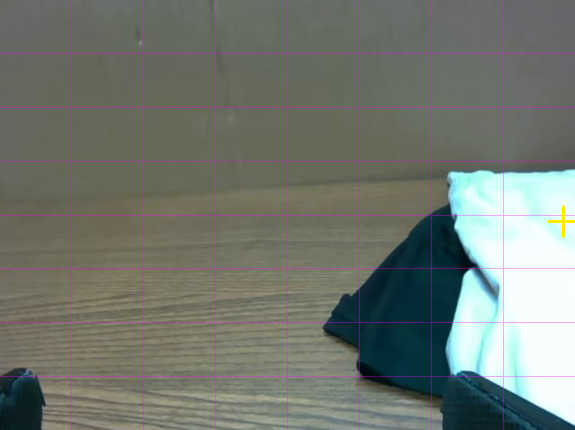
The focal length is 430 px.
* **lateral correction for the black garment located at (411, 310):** 0.13 metres to the right
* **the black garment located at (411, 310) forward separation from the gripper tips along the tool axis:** 0.21 metres
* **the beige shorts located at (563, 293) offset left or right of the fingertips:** 0.21 metres to the right
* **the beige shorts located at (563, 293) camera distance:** 0.28 metres
